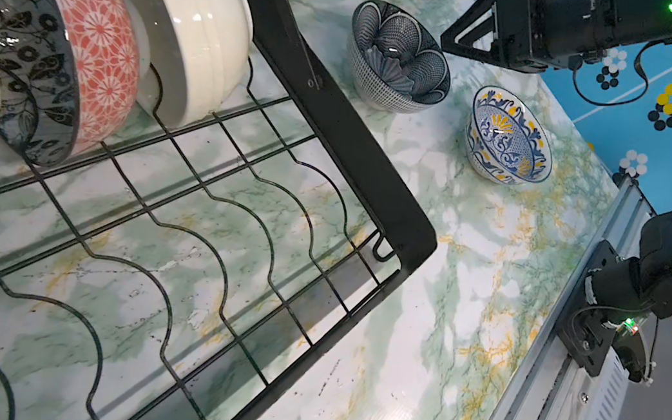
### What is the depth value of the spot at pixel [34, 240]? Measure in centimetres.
It's 27.4 centimetres away.

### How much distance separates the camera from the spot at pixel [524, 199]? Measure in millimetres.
The spot at pixel [524, 199] sits about 522 millimetres away.

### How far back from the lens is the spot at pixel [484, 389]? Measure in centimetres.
37.0 centimetres, roughly.

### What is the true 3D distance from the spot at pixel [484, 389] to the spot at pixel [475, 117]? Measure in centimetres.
Somewhere around 26.8 centimetres.

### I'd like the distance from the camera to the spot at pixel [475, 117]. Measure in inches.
Maybe 18.4 inches.

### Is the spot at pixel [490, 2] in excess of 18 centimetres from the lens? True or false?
True.

